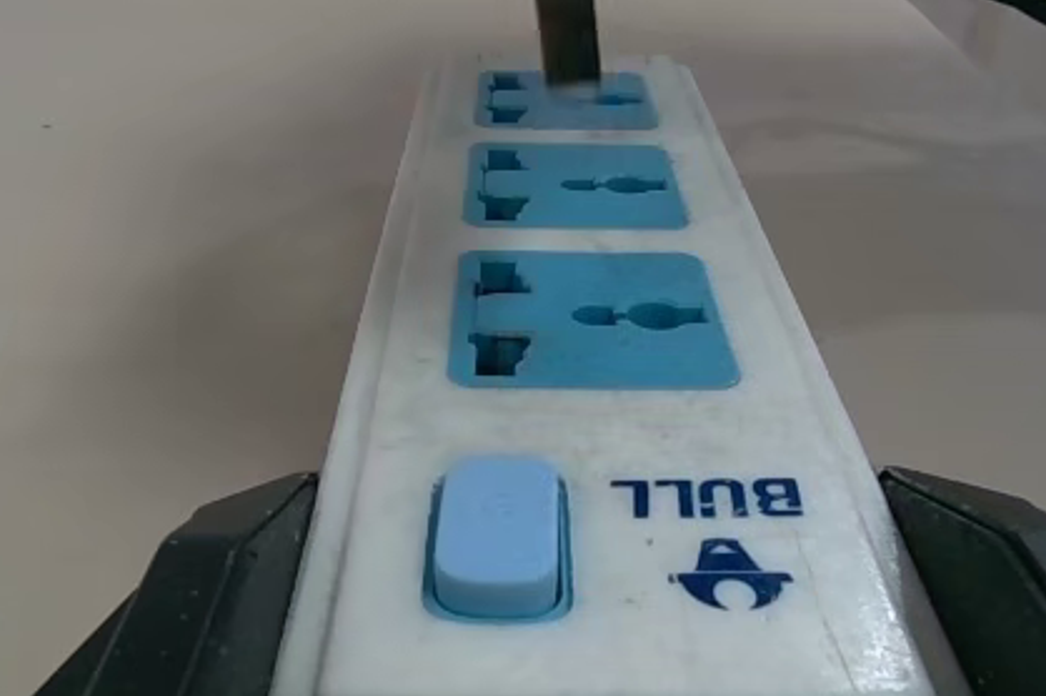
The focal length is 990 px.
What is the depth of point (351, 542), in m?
0.09
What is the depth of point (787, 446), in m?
0.10
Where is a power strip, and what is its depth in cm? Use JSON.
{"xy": [611, 629], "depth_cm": 7.9}
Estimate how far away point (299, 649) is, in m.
0.08
